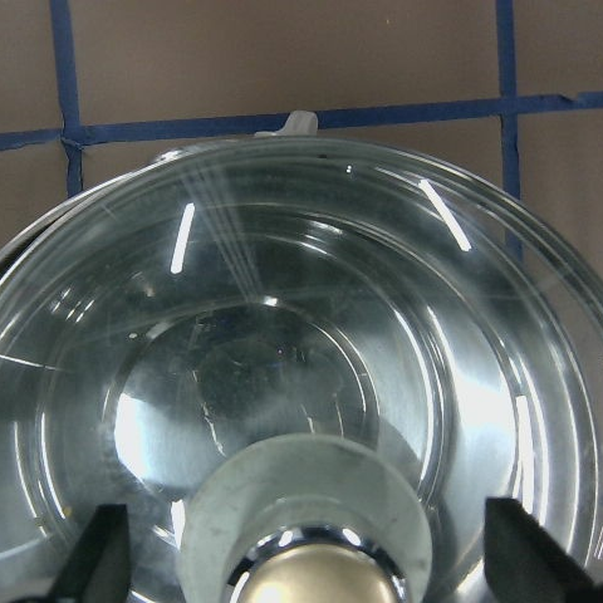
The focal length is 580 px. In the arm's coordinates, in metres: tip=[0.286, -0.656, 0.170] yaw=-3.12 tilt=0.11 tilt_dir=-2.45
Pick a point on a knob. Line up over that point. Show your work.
Knob: at (313, 586)
Spot straight below the gripper: (303, 515)
Error right in the picture: about -0.003 m
Error up in the picture: about -0.004 m
Picture right, in the arm's axes = (cos(yaw), sin(yaw)) = (cos(-3.12), sin(-3.12)) = (-1.000, -0.022)
Picture up, in the arm's axes = (-sin(yaw), cos(yaw)) = (0.022, -1.000)
Move = error right * picture right + error up * picture up = -0.003 * (-1.000, -0.022) + (-0.004) * (0.022, -1.000) = (0.003, 0.004) m
Target = tip + move = (0.286, -0.656) + (0.003, 0.004) = (0.289, -0.652) m
Distance to move = sqrt(0.003^2 + 0.004^2) = 0.005 m
Lined up before the move (within 0.02 m)? 0.005 < 0.02, so yes
